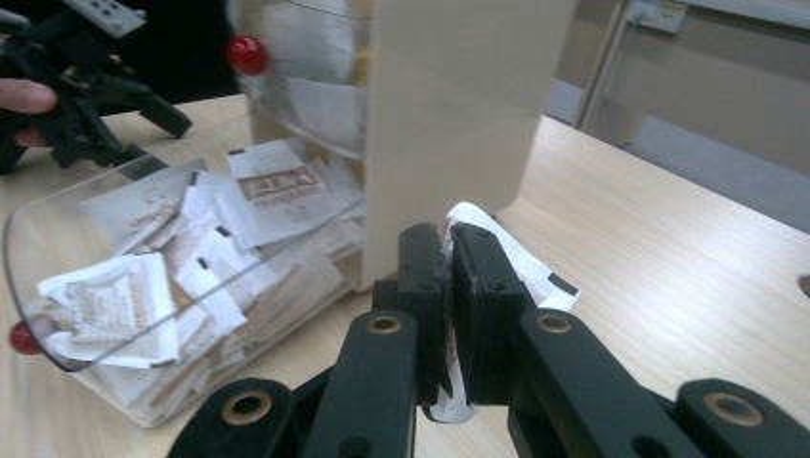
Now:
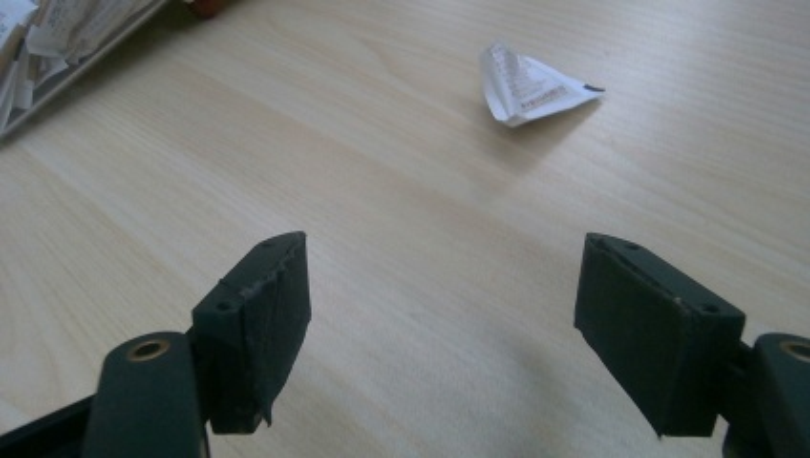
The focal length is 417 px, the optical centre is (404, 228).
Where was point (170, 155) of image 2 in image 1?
out of view
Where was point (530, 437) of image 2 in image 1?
out of view
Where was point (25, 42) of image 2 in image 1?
[223, 346]
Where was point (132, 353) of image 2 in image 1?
on the gripper
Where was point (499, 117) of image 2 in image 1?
out of view
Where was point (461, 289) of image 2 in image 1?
out of view
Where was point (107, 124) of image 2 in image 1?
hidden
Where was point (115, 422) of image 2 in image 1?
on the gripper
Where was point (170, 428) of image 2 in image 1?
on the gripper
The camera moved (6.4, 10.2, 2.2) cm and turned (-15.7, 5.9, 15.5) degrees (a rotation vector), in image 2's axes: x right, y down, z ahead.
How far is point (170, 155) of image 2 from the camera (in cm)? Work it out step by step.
In image 1: out of view, so can't triangulate
Estimated depth ≈ 17.5 cm
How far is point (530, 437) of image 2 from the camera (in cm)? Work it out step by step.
In image 1: out of view, so can't triangulate
Estimated depth ≈ 11.0 cm
